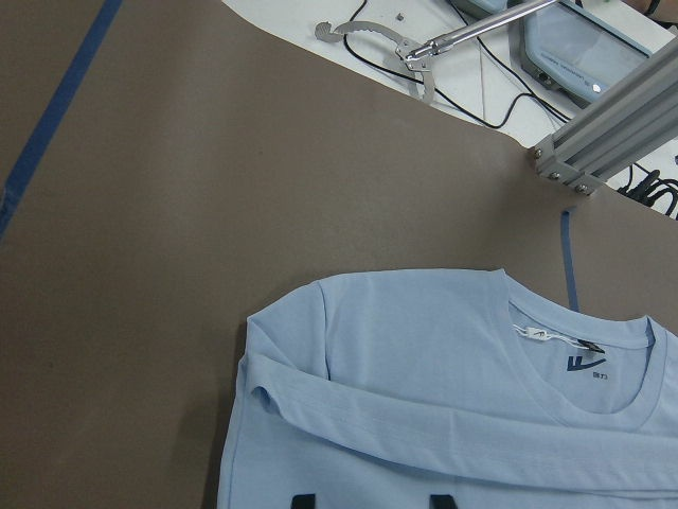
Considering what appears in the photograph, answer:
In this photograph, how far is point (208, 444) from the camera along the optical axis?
246 mm

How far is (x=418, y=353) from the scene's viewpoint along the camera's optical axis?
320mm

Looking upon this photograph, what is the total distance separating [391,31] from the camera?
0.610 m

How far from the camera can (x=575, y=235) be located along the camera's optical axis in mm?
444

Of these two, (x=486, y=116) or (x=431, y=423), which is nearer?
(x=431, y=423)

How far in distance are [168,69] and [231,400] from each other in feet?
0.725

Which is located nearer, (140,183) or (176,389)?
(176,389)

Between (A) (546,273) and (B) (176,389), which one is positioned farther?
(A) (546,273)

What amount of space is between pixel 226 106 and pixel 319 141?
0.070 m

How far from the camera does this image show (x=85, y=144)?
284 millimetres

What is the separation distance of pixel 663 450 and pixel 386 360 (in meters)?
0.247

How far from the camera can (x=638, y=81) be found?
371 millimetres

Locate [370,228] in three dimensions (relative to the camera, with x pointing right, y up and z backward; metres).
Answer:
(0.022, 0.020, -0.348)

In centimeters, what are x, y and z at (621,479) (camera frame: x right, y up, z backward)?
(20.1, -15.8, -34.9)

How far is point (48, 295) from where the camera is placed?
24.3 cm

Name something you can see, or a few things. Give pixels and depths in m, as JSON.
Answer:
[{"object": "cloth", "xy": [445, 393], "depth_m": 0.316}]

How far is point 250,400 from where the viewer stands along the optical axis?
263mm

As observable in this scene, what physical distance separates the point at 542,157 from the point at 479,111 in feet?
0.736
